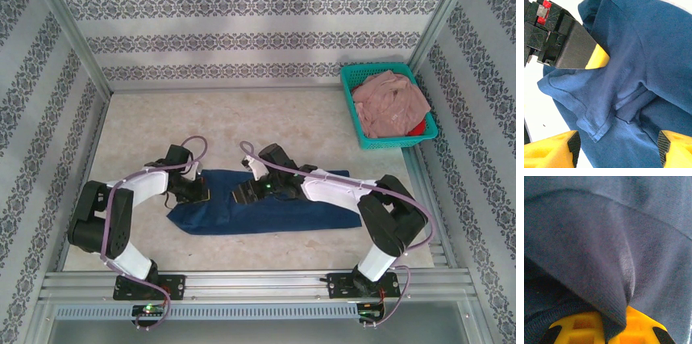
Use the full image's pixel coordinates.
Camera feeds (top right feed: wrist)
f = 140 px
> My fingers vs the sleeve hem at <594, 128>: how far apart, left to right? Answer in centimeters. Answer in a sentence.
The sideways correction needed to align the end effector with the sleeve hem at <594, 128> is 3.3 cm to the left.
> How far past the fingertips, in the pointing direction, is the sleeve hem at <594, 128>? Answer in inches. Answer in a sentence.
Depth-wise, along the approach, the sleeve hem at <594, 128> lies in front of the fingers by 2.8 in.
